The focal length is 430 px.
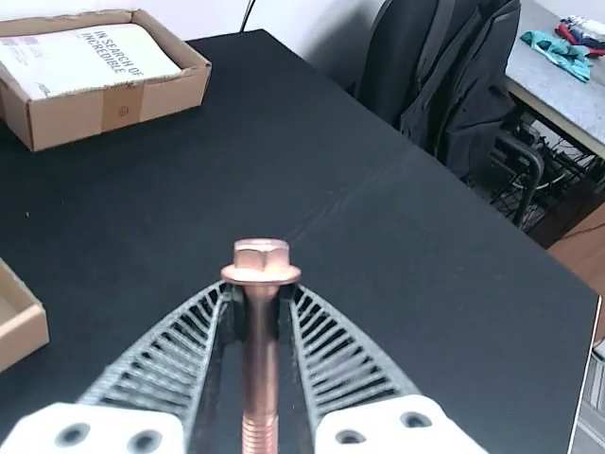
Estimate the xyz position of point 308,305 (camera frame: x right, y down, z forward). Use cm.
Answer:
(0.4, 2.3, 11.4)

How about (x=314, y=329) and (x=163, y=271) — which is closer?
(x=314, y=329)

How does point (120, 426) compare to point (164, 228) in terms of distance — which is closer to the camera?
point (120, 426)

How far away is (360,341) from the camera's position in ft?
0.326

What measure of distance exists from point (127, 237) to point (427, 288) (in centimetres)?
29.0

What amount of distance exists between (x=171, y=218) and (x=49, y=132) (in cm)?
12.8

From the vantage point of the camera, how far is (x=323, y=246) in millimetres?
417

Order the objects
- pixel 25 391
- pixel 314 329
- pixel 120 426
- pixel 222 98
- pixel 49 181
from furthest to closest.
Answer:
pixel 222 98
pixel 49 181
pixel 25 391
pixel 314 329
pixel 120 426

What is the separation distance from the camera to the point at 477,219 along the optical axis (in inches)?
22.27

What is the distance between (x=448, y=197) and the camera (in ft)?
1.883

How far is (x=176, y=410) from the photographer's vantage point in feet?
0.268

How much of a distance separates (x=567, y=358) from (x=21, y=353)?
0.495 metres

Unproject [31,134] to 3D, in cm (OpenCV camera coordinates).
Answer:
(-21.8, -7.0, 35.7)

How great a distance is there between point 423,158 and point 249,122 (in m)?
0.267

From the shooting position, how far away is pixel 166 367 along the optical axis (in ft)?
0.301

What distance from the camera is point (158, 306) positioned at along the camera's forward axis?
1.012ft

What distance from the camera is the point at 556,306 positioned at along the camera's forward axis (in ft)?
1.661
